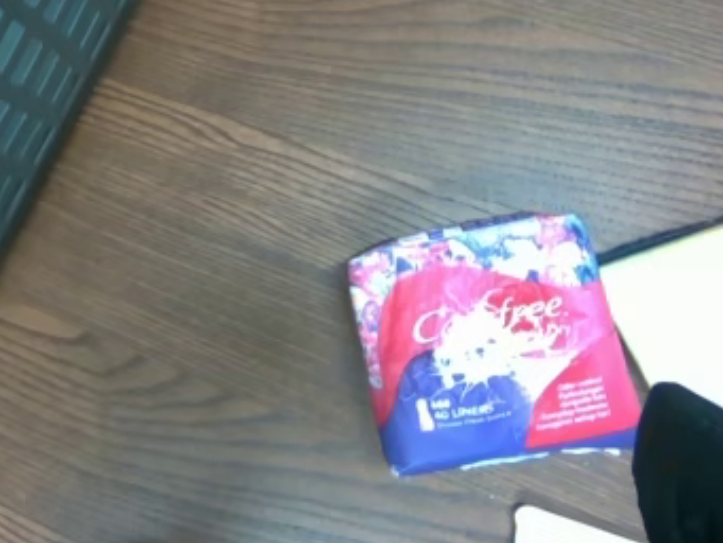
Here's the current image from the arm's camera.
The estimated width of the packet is 12.7 centimeters.
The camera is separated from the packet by 35.3 centimeters.
